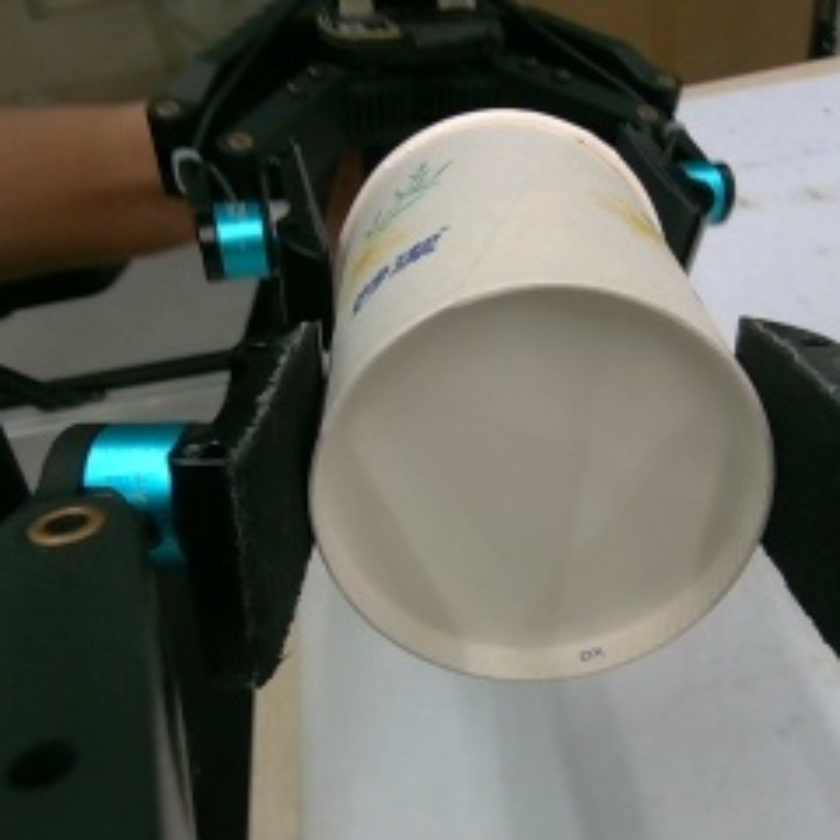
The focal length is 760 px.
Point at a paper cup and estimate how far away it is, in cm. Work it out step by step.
Position in the image: (544, 481)
Endpoints: (335, 374), (766, 424)
Span in the image = √((766 - 335)² + (424 - 374)²) = 434 px
Physical span ≈ 4.8 cm
Depth = focal length × physical span / span in the image = 760 × 4.8 / 434 = 8.4 cm
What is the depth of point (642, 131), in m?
0.17
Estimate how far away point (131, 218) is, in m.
0.32
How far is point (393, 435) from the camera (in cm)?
8.4
